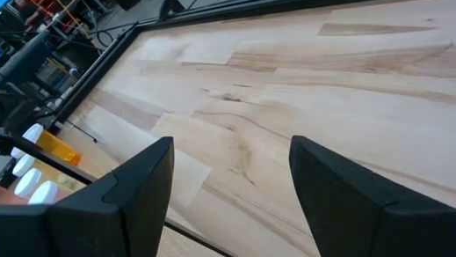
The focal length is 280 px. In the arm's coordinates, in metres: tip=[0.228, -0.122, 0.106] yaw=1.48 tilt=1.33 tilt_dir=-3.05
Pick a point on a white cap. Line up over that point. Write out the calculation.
White cap: at (25, 186)
Where the gripper would land: (343, 256)
Offset right in the picture ≈ -0.221 m
Offset up in the picture ≈ 0.079 m
Picture right, in the arm's axes = (cos(yaw), sin(yaw)) = (cos(1.48), sin(1.48)) = (0.091, 0.996)
Picture up, in the arm's axes = (-sin(yaw), cos(yaw)) = (-0.996, 0.091)
Move = offset right * picture right + offset up * picture up = -0.221 * (0.091, 0.996) + 0.079 * (-0.996, 0.091) = (-0.099, -0.213) m
Goal = tip + move = (0.228, -0.122) + (-0.099, -0.213) = (0.129, -0.335) m
Distance to move = sqrt((-0.099)^2 + (-0.213)^2) = 0.235 m
Lined up before the move (within 0.02 m)? 0.235 >= 0.02, so no
